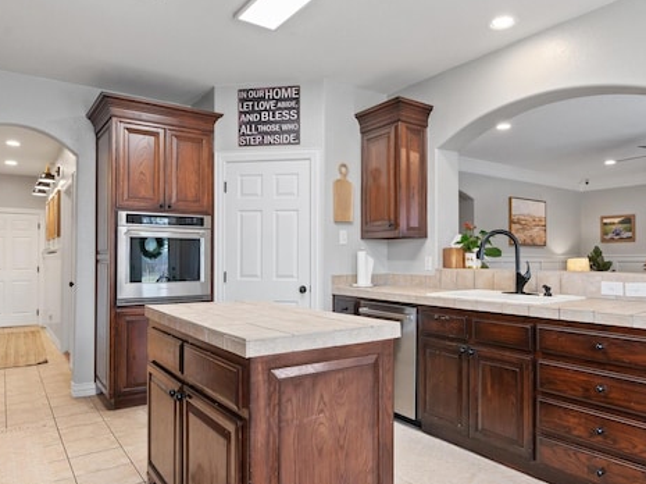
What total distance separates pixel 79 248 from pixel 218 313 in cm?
260

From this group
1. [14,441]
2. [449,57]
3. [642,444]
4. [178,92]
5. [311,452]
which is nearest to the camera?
[311,452]

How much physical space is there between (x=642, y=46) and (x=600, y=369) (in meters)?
1.81

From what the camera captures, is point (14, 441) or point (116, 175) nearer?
point (14, 441)

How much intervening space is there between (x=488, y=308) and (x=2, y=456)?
2.91 m

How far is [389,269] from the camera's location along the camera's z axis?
4.39 m

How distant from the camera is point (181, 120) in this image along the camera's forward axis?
4.00m

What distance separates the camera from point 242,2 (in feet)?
9.63

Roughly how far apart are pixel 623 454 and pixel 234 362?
1.79 m

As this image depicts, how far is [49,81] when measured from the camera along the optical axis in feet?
13.6

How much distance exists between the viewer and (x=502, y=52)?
346 cm

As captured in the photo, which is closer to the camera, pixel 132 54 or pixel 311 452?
pixel 311 452

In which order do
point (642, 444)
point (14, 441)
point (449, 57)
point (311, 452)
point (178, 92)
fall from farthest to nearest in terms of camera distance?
point (178, 92), point (449, 57), point (14, 441), point (642, 444), point (311, 452)

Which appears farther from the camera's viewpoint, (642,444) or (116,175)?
(116,175)

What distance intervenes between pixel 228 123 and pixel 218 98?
9.8 inches

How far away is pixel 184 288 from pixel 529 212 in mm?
6372

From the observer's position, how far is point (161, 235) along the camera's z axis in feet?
12.8

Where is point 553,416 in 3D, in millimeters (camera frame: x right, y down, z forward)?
(1142, 864, 2344)

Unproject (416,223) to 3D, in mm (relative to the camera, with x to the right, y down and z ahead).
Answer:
(754, -149, 3909)

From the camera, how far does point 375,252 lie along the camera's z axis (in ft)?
14.3

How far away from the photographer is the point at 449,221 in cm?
402

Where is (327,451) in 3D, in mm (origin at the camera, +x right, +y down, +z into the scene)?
(14, 696, 1588)

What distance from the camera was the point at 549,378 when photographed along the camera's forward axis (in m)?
2.36
